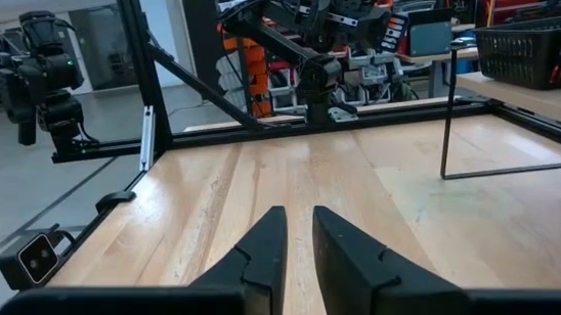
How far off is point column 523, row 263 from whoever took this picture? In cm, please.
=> Approximately 32 cm.
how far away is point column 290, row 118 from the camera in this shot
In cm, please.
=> Approximately 81 cm.
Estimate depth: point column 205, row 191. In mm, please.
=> Approximately 536 mm.
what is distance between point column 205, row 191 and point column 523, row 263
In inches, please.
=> Approximately 16 in.
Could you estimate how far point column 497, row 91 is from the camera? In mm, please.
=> Approximately 348 mm.
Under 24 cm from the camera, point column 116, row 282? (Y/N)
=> N.
